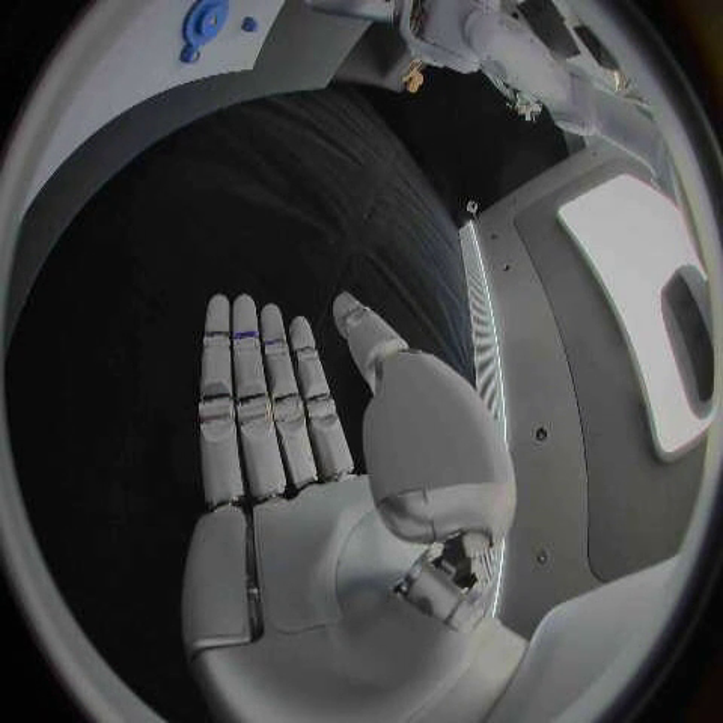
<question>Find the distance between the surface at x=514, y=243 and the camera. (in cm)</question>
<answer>It's about 146.9 cm away.</answer>
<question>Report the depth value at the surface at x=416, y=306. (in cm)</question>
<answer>It's 111.0 cm away.</answer>
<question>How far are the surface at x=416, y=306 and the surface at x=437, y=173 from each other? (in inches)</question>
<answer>Close to 71.3 in.</answer>
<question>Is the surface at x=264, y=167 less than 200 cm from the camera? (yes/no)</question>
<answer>Yes.</answer>
